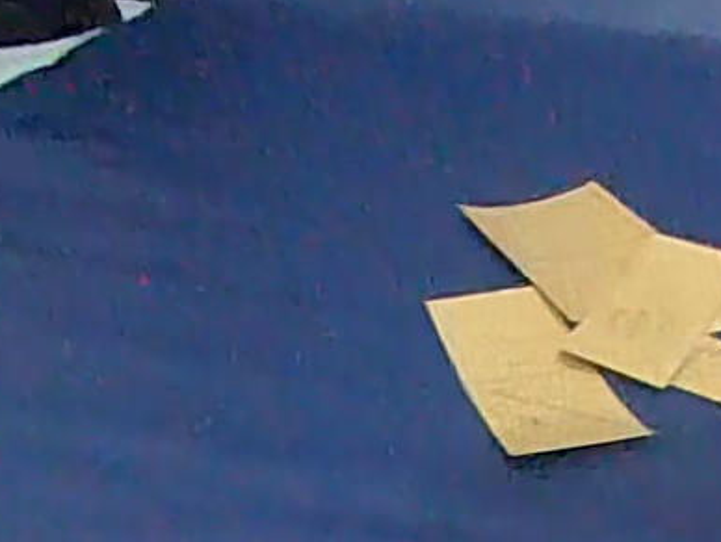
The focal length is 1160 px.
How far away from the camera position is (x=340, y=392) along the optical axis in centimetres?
64.8

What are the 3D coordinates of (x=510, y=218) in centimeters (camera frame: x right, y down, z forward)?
(11.0, -3.9, 85.4)

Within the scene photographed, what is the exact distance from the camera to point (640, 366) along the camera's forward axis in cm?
70.1

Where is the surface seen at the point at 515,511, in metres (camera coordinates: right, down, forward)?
(0.080, 0.124, 0.592)

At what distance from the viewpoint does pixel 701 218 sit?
77.0 cm

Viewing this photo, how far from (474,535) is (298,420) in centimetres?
11.3

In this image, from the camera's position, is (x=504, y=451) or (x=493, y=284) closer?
(x=504, y=451)

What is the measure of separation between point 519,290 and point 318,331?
150 mm

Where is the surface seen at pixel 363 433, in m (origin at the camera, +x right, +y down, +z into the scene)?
(0.002, 0.087, 0.622)

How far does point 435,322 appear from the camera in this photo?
0.730 meters

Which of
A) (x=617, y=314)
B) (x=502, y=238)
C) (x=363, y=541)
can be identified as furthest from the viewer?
(x=502, y=238)

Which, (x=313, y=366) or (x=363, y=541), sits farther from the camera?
(x=313, y=366)

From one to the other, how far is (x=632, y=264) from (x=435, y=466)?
0.854 ft

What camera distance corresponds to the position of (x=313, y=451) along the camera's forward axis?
0.609 meters

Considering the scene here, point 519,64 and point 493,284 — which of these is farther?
point 493,284

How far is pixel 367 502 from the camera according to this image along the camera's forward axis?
591mm

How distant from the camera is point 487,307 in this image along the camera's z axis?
2.449 feet

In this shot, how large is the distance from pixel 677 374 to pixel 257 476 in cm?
26.9

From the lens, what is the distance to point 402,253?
783 mm

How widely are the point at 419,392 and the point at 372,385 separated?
0.027 meters

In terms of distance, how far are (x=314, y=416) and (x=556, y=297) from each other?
0.695ft

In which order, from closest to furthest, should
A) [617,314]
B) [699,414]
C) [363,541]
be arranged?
[363,541] → [699,414] → [617,314]

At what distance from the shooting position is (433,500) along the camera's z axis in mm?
593
